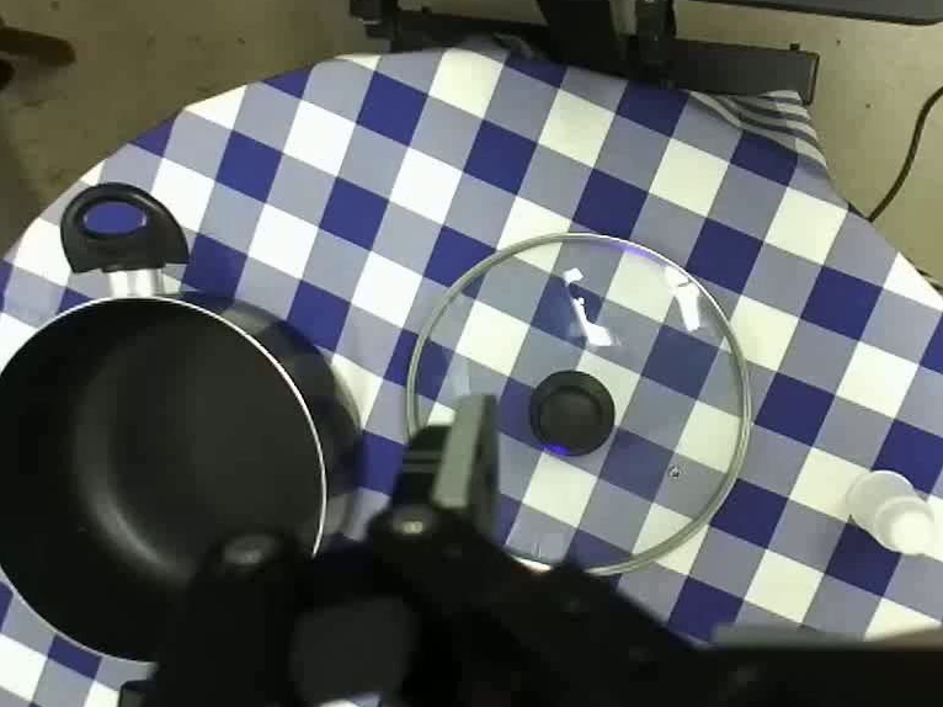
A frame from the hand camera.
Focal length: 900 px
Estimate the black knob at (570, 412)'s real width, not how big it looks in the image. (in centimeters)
around 5.6 centimeters

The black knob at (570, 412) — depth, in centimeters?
around 57.8 centimeters

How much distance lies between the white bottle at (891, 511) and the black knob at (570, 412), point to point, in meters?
around 0.204 meters

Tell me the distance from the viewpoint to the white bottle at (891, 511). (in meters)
around 0.544 meters

